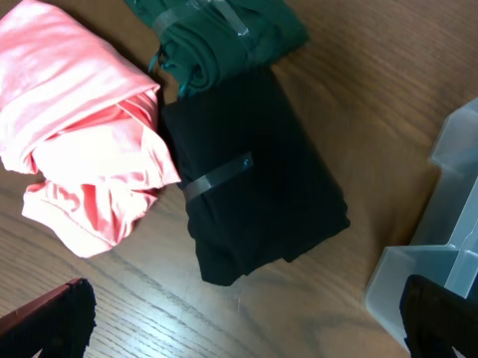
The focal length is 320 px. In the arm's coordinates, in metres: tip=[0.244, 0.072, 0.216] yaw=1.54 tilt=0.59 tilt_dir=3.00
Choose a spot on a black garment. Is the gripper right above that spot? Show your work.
Black garment: at (264, 217)
Where the gripper would land: (224, 247)
Error right in the picture: about 0.033 m
Error up in the picture: about 0.026 m
Picture right, in the arm's axes = (cos(yaw), sin(yaw)) = (cos(1.54), sin(1.54)) = (0.031, 1.000)
Picture up, in the arm's axes = (-sin(yaw), cos(yaw)) = (-1.000, 0.031)
Move = error right * picture right + error up * picture up = 0.033 * (0.031, 1.000) + 0.026 * (-1.000, 0.031) = (-0.025, 0.034) m
Target = tip + move = (0.244, 0.072) + (-0.025, 0.034) = (0.219, 0.106) m
Length of the move = sqrt((-0.025)^2 + 0.034^2) = 0.042 m
Lined up (within 0.02 m)? 0.042 >= 0.02, so no
